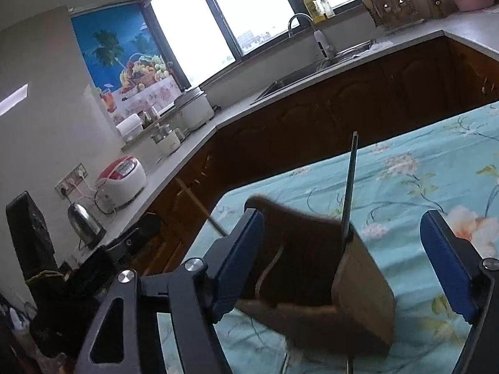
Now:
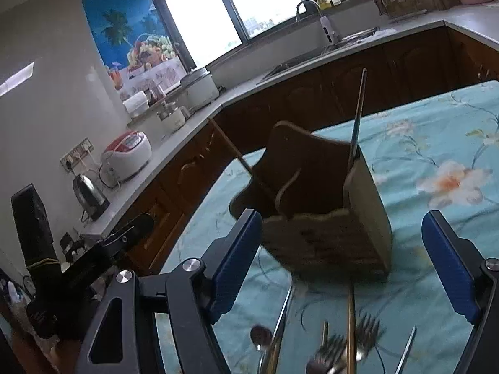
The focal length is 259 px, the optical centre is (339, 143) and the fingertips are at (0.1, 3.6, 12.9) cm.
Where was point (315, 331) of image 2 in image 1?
out of view
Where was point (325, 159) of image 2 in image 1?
[312, 237]
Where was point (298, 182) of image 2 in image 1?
[282, 262]
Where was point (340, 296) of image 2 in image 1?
[338, 368]
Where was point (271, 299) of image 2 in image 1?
[265, 364]
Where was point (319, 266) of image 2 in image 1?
[313, 336]
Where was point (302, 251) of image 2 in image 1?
[292, 327]
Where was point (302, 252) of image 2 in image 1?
[293, 328]
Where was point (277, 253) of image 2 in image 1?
[267, 324]
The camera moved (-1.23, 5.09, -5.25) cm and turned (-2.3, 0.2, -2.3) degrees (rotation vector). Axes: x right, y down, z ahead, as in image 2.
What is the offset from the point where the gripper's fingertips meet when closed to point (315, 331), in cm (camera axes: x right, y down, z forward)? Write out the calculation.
Match in image 1: out of view, so can't triangulate
Estimated depth ≈ 21.6 cm
Right of the camera ≈ -2.5 cm
Down from the camera ≈ 19.6 cm
Offset = (right, down, depth) - fingertips = (-2.5, 19.6, 21.6) - (0.1, 3.6, 12.9) = (-2.6, 16.0, 8.7) cm
Would the fingertips close on that exact spot? no
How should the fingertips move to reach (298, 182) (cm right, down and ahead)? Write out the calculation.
Match in image 1: (282, 262)
Lens distortion: too large to triangulate
Estimated depth ≈ 25.3 cm
Right of the camera = (x - centre x) * depth / focal length = (298 - 339) * 25.3 / 259 = -4.0 cm
Down from the camera = (y - centre y) * depth / focal length = (182 - 143) * 25.3 / 259 = 3.8 cm
Offset = (right, down, depth) - fingertips = (-4.0, 3.8, 25.3) - (0.1, 3.6, 12.9) = (-4.1, 0.2, 12.4) cm
Would the fingertips close on that exact spot? no
